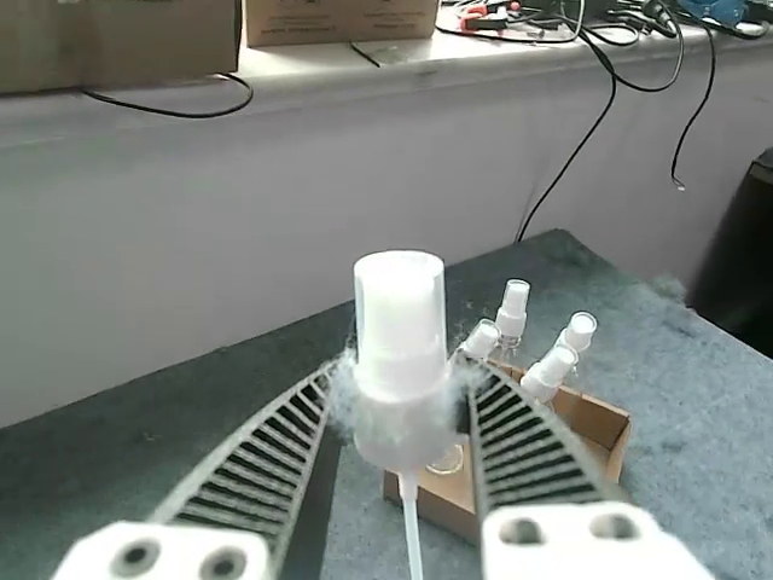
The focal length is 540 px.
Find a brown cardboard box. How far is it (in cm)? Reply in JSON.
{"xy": [57, 42], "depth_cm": 30.6}
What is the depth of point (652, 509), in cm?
43.7
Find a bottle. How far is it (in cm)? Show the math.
Location: (544, 377)
Edge pixels: (534, 363), (563, 380)
Size in pixels = sqrt((563 - 534)**2 + (380 - 363)**2) = 34 px
Real size ~ 2.2 cm
Depth = focal length * real size / size in pixels = 540 * 2.2 / 34 = 34.9 cm
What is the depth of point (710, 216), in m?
1.033
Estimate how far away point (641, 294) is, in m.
0.682
